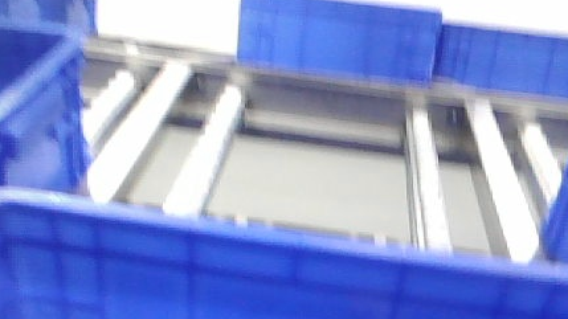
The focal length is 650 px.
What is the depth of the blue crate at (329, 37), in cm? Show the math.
Actual size ≈ 42.7 cm
Opposite edges: (239, 26), (434, 48)
Size in pixels = sqrt((434 - 239)^2 + (48 - 26)^2) = 196 px
Depth = focal length * actual size / size in pixels = 650 * 42.7 / 196 = 141.6 cm
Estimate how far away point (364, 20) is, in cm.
141.6
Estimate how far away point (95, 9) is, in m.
1.894
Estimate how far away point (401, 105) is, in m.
1.078
